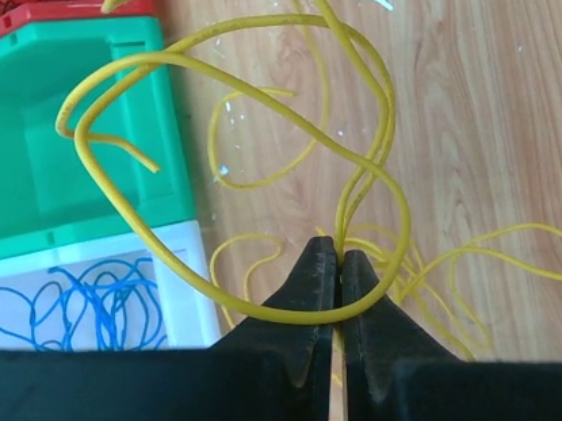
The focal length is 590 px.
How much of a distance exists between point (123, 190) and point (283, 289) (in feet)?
1.027

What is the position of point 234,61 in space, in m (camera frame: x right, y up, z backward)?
(-0.027, 0.089, -0.351)

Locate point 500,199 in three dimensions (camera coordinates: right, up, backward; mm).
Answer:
(107, 5, -275)

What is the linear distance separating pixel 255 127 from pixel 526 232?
0.165 m

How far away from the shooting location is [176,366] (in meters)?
0.036

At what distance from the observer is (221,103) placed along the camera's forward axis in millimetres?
357

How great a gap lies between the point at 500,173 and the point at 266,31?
15.7 cm

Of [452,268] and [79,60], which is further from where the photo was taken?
[79,60]

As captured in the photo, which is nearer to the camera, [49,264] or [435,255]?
[435,255]

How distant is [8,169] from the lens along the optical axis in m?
0.443

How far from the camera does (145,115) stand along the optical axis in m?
0.340

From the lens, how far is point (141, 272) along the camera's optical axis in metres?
0.397

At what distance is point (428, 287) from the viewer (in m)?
0.300

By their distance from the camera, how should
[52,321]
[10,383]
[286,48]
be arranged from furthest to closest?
[52,321], [286,48], [10,383]

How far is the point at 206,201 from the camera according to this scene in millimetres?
374

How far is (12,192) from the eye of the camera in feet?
1.452

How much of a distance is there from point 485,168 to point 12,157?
34.1cm

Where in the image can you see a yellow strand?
(282, 316)
